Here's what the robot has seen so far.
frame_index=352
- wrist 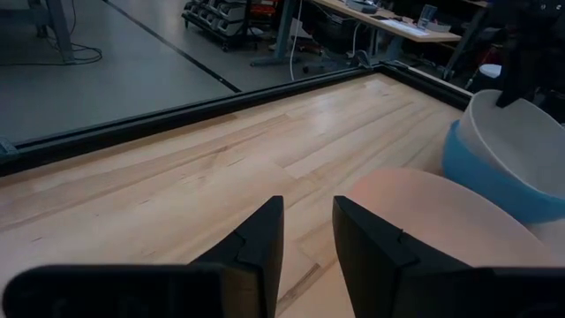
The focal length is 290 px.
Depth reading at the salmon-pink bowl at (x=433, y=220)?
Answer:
0.30 m
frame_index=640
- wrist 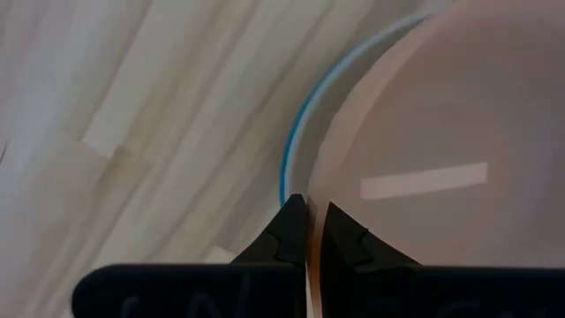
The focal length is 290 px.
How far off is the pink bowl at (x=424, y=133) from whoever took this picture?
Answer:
0.12 m
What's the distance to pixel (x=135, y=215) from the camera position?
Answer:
0.21 m
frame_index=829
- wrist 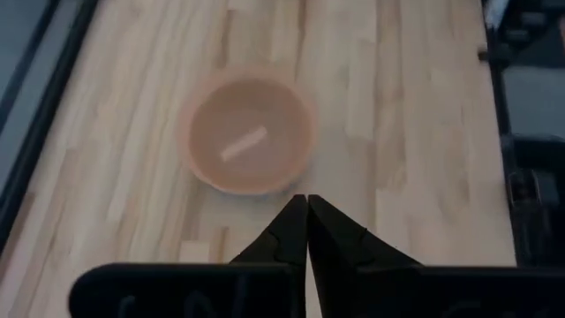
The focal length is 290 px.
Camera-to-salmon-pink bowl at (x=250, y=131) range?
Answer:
0.43 m
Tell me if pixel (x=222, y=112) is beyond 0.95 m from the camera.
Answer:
no
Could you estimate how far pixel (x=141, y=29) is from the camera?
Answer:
0.52 m
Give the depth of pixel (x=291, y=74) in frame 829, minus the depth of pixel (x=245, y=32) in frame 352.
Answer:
-2.64 m
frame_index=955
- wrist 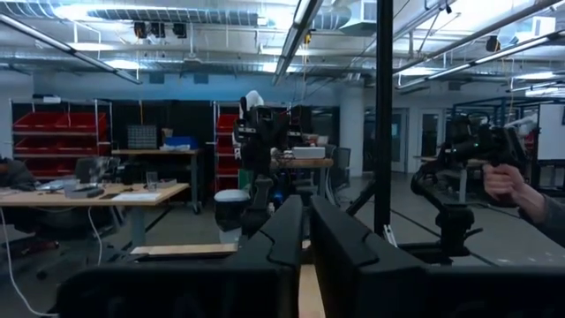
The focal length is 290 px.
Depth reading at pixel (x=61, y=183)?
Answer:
2.24 m
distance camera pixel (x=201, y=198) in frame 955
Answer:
4.09 m
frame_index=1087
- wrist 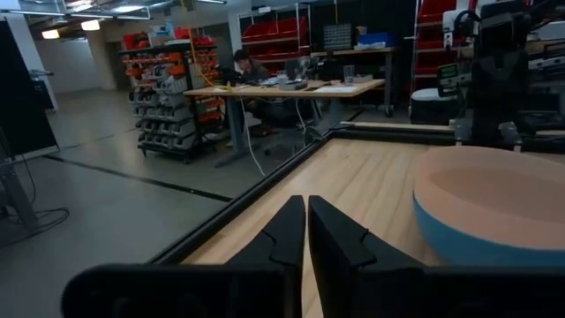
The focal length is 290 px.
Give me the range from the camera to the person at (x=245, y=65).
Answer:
2.88 m
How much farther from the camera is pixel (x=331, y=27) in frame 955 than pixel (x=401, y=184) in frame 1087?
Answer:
3.15 m
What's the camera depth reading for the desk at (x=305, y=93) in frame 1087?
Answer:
2.10 m
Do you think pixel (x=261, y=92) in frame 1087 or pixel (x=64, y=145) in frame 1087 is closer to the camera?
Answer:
pixel (x=261, y=92) in frame 1087
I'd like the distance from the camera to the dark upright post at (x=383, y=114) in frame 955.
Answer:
0.82 m
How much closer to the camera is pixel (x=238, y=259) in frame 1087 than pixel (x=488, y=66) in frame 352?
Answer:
2.17 m
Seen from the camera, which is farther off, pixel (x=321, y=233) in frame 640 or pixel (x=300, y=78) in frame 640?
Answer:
pixel (x=300, y=78) in frame 640
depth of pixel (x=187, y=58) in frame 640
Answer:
0.18 m
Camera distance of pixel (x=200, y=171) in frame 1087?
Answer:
2.81 m
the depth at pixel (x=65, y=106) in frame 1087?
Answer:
4.75 m
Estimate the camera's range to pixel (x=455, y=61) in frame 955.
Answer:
4.81 m
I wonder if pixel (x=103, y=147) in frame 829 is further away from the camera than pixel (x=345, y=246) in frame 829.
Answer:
yes
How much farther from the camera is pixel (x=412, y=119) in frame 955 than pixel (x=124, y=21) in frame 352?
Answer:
2.11 m
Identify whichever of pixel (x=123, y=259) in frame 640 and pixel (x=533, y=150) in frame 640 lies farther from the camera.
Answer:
pixel (x=123, y=259) in frame 640
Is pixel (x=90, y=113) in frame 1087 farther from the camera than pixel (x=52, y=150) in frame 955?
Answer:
yes
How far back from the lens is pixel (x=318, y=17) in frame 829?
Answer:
0.53 m
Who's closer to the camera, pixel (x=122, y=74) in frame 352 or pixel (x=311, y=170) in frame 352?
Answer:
pixel (x=311, y=170) in frame 352
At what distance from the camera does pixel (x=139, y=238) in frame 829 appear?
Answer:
0.40 m
